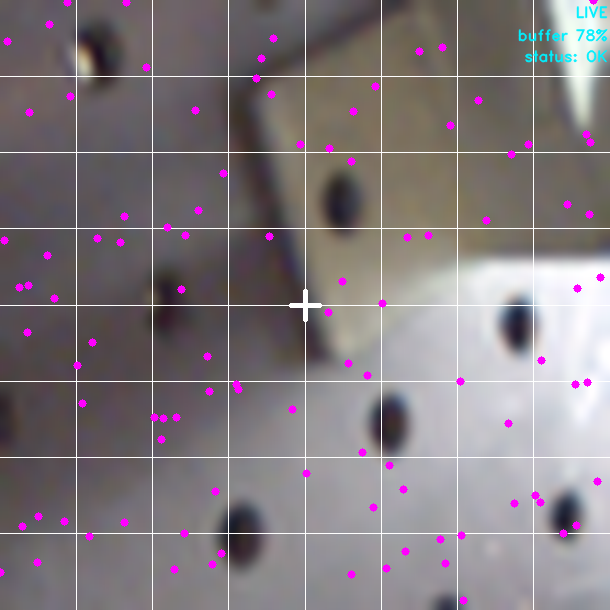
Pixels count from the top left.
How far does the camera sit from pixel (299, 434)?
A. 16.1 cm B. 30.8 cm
A.

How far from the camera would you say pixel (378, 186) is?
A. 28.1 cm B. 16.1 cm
B.

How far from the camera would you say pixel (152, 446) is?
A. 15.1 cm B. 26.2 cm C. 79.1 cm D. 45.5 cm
A.

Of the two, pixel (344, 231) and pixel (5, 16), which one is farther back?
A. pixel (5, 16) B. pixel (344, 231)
B.

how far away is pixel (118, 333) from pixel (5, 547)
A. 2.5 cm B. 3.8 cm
A.

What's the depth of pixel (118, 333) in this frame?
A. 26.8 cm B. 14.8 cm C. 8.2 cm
B.

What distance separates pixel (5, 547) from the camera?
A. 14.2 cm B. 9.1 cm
A.

